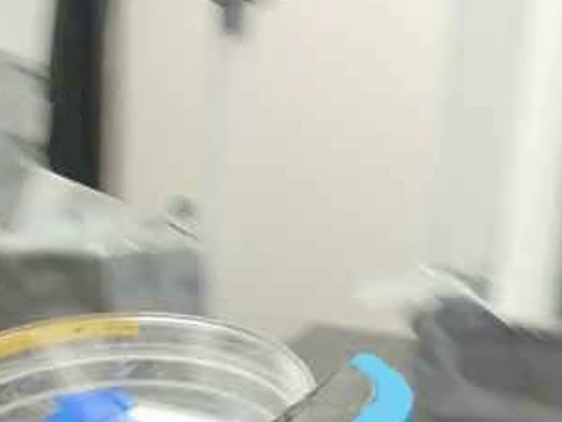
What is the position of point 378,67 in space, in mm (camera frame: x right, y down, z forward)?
(143, -208, 1197)

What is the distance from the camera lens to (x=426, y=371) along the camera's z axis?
0.300m

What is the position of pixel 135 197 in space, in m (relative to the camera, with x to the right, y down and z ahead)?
(-0.237, -0.020, 1.364)

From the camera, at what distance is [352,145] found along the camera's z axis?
1.215m

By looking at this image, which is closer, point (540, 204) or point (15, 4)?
point (540, 204)

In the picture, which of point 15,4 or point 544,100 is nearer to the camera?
point 544,100

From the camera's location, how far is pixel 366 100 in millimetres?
1205

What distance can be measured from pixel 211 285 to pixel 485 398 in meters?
0.147

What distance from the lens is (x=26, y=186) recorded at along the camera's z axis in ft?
1.322

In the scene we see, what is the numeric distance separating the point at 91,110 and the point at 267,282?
0.381 m

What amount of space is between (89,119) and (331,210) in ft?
1.326

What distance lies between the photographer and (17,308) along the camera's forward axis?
37.2cm

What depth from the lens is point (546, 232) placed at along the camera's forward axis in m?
0.288

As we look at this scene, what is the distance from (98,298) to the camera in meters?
0.369

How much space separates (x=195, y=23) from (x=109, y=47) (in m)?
0.159

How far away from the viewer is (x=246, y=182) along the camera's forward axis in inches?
50.68

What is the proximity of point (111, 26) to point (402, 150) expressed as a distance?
532 millimetres

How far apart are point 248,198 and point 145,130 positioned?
0.699 feet

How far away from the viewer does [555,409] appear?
11.49 inches

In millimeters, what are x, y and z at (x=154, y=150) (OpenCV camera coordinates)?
(-203, -95, 1350)
